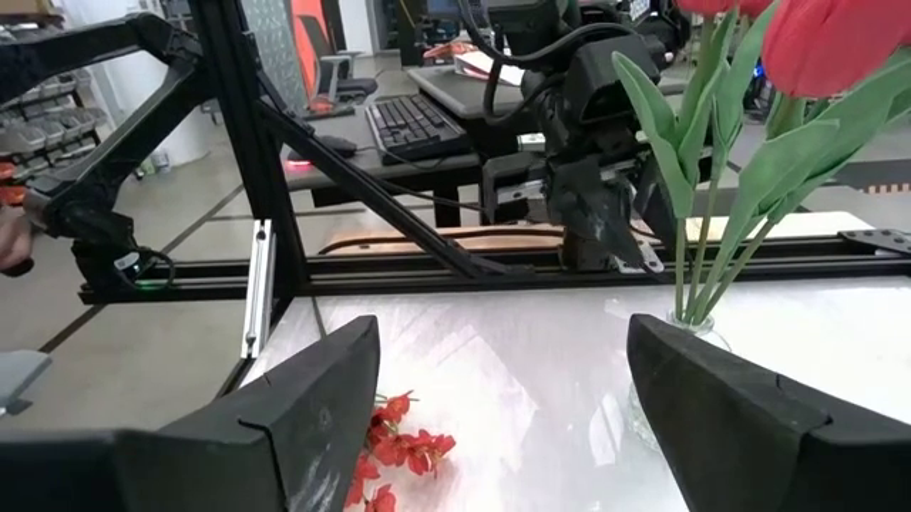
jaw tips to the stem at (681, 221) forward along the approach axis (cm): 16.6
